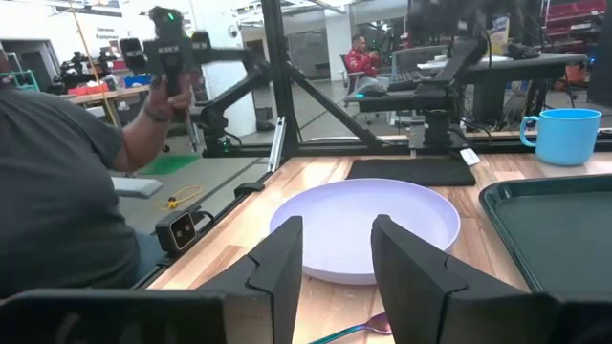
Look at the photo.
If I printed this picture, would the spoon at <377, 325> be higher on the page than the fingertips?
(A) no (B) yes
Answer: A
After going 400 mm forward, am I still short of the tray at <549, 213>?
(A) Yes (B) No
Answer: B
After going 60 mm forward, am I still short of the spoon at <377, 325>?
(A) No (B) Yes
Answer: B
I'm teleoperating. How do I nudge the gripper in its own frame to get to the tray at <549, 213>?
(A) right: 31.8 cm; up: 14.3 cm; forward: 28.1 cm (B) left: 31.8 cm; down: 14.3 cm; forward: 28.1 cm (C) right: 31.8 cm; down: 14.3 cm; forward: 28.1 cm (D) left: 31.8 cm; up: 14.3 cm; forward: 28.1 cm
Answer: C
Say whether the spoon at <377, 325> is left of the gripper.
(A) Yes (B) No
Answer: B
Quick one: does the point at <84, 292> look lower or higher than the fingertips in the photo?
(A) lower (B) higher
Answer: A
